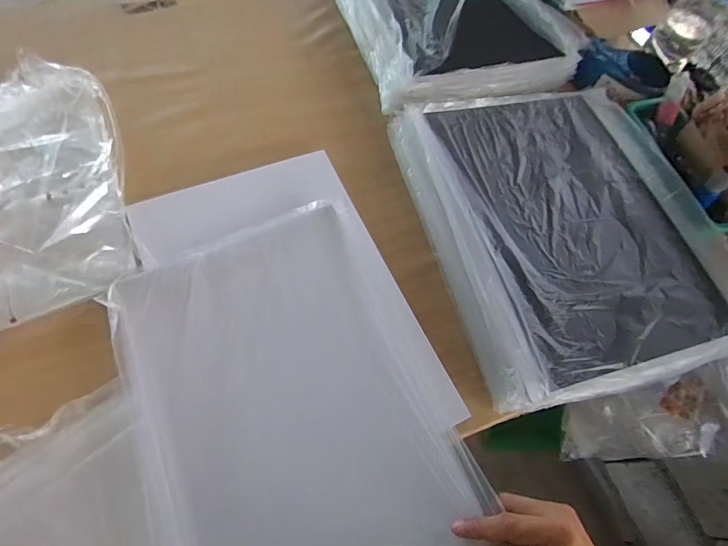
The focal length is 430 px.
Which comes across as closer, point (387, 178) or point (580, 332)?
point (580, 332)

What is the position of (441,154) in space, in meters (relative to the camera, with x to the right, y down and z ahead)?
(0.098, -0.149, 0.534)

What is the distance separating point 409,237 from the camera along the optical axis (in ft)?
1.80

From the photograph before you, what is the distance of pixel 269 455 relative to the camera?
0.40 meters

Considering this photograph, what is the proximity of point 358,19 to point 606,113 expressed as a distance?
1.334ft

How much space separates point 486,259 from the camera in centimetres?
46.8

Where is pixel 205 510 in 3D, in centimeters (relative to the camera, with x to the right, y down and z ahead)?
(-13.9, 20.9, 38.0)

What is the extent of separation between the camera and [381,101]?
63.5cm

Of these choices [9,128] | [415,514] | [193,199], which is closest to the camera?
[415,514]

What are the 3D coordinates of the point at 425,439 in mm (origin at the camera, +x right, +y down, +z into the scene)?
(55, 148, 378)

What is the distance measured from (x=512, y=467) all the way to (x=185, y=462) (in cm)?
104.2

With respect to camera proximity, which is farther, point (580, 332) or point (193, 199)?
point (193, 199)

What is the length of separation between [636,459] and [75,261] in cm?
133.3

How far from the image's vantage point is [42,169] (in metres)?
0.54

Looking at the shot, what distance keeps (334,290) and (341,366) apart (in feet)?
0.27

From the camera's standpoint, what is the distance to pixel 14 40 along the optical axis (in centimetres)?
66.8

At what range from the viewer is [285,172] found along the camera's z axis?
0.54 m

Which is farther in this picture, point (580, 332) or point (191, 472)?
point (580, 332)

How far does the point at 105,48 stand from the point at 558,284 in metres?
0.74

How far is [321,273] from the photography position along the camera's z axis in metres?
0.46

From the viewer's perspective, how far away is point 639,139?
0.57 meters

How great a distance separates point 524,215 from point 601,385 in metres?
0.21

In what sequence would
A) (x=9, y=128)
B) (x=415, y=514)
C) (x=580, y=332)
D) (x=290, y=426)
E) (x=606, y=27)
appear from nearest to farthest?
(x=415, y=514)
(x=290, y=426)
(x=580, y=332)
(x=9, y=128)
(x=606, y=27)
